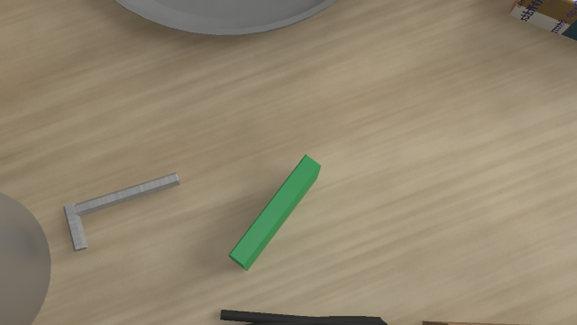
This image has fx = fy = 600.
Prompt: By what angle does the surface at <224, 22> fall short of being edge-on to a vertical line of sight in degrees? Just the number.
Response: 65

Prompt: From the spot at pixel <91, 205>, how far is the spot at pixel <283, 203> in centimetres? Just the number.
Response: 11

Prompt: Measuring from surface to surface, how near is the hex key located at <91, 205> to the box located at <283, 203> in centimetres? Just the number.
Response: 5

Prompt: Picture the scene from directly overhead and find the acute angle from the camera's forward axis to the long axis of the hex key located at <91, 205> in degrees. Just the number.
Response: 67

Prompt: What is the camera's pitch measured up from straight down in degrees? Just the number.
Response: 13

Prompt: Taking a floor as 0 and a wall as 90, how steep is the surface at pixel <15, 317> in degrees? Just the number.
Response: 89

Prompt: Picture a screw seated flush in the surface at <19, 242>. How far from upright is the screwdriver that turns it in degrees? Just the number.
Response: 89

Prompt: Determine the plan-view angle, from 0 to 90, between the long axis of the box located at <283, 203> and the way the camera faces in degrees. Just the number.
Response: 32

